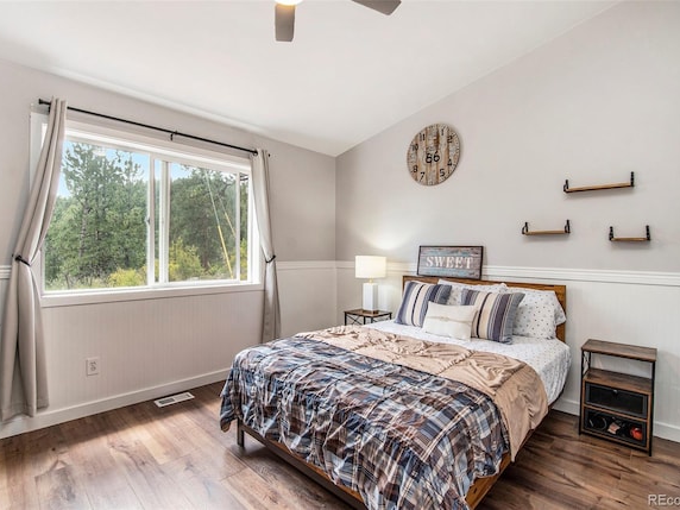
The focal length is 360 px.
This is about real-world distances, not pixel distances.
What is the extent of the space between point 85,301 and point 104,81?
67.5 inches

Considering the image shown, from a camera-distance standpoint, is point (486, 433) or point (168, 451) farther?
point (168, 451)

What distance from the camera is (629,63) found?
264 cm

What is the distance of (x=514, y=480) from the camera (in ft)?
6.60

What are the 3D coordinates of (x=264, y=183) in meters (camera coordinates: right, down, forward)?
(-0.81, -0.77, 3.85)

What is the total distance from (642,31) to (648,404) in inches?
104

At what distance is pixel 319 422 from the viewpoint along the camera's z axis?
1.74 metres

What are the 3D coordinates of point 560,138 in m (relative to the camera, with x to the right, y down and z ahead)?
(1.85, -0.98, 2.95)

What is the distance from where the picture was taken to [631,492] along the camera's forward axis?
1910 millimetres

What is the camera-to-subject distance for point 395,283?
13.7 feet

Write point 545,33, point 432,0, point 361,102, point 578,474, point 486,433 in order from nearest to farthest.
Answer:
point 486,433, point 578,474, point 432,0, point 545,33, point 361,102

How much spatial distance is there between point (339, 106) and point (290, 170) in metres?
0.99

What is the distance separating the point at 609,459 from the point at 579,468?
27cm

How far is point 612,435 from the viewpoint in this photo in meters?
2.41

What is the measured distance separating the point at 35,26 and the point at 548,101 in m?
3.77

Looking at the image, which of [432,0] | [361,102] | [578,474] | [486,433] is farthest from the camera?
[361,102]

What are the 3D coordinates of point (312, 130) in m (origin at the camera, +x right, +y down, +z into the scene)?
(-0.32, -1.41, 4.02)

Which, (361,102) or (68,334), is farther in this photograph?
(361,102)

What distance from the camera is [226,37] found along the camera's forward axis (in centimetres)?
254

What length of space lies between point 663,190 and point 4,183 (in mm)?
4612

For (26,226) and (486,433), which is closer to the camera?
(486,433)

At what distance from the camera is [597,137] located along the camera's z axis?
9.09 ft

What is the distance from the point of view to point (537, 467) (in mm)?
2139
